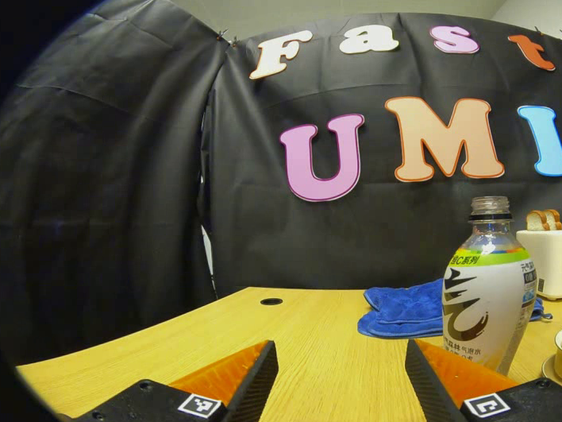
camera range to the point at [235, 249] - 0.68 metres.
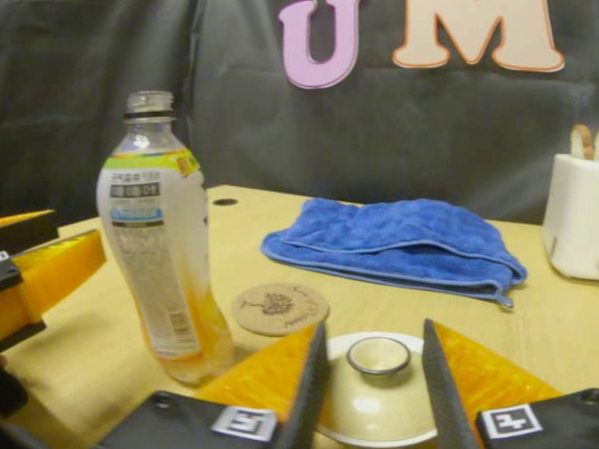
camera range to the teacup lid at [378, 395] - 0.12 metres.
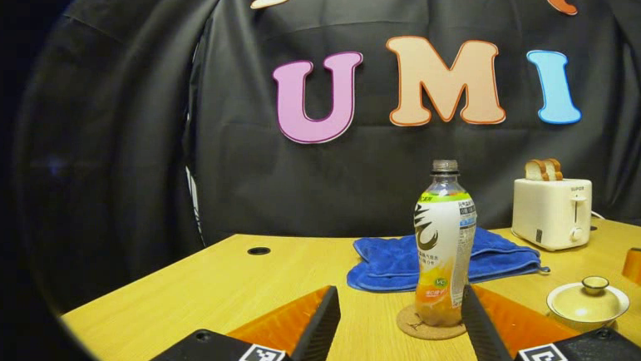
camera range to the wooden table at [219, 286] - 0.34 metres.
